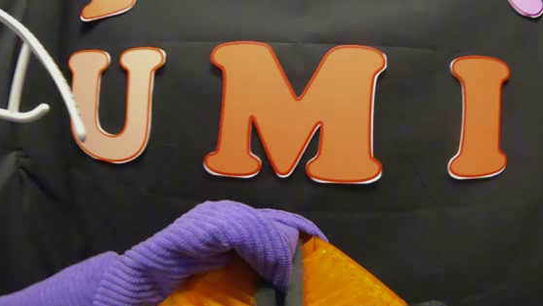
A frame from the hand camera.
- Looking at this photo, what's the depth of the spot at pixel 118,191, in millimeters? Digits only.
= 740
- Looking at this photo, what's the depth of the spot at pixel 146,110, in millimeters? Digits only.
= 701
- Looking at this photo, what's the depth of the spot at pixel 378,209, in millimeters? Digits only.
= 636
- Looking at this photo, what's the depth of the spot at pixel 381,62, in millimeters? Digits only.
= 617
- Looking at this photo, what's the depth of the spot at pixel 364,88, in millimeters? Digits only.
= 625
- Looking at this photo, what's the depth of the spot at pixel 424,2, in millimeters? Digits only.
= 600
